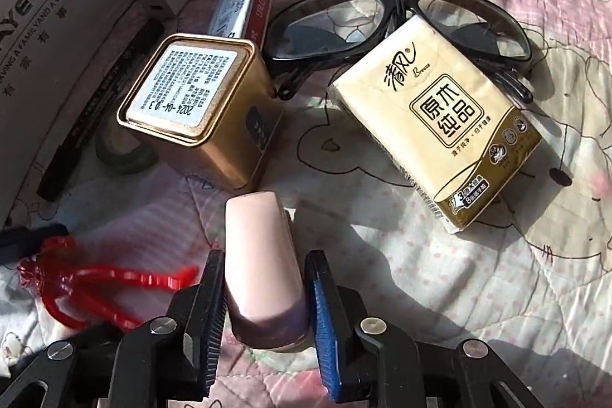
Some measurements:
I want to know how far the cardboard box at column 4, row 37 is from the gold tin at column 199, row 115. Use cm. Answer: The Euclidean distance from the cardboard box at column 4, row 37 to the gold tin at column 199, row 115 measures 16 centimeters.
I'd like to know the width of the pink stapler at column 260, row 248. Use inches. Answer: The width across the pink stapler at column 260, row 248 works out to 1 inch.
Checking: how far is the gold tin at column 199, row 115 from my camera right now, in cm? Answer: Looking through the camera, the gold tin at column 199, row 115 is about 12 centimeters away.
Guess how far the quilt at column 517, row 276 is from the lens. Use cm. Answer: The depth of the quilt at column 517, row 276 is 11 centimeters.
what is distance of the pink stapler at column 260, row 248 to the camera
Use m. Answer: The pink stapler at column 260, row 248 has a depth from the camera of 0.11 meters.
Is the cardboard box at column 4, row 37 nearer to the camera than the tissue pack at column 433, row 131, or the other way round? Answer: Between the cardboard box at column 4, row 37 and the tissue pack at column 433, row 131, the nearer to the camera turns out to be the tissue pack.
